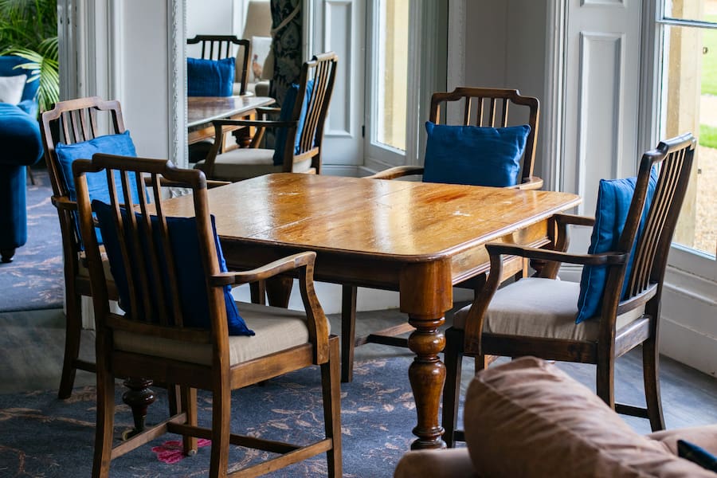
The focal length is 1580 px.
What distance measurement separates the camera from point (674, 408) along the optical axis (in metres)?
5.58

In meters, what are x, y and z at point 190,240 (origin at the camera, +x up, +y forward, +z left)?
(0.00, 3.80, 0.41)

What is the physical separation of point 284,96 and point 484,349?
311 cm

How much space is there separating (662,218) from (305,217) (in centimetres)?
108

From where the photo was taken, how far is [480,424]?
2004 mm

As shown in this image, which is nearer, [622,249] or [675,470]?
[675,470]

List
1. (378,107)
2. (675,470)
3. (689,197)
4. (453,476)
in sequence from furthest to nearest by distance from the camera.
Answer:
(378,107), (689,197), (453,476), (675,470)

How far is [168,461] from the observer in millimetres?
4793

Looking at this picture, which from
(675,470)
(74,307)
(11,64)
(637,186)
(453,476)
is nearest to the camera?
(675,470)

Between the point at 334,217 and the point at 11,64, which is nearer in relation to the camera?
the point at 334,217

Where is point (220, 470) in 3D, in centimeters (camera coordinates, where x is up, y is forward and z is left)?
(-57, 386, 34)

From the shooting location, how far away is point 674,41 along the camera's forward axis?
669 cm

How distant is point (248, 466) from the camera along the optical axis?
474cm

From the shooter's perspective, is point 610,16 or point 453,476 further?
point 610,16

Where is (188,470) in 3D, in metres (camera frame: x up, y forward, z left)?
(-0.69, 4.69, 0.51)

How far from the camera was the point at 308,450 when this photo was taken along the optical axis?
4213mm

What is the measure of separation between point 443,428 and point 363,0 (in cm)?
356

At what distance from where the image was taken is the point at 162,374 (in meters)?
4.01

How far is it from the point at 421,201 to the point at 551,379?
3227mm

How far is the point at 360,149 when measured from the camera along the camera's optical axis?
789 cm

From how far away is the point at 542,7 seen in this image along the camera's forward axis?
7.23 metres

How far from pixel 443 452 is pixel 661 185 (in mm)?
2314

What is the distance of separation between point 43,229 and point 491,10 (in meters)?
3.92
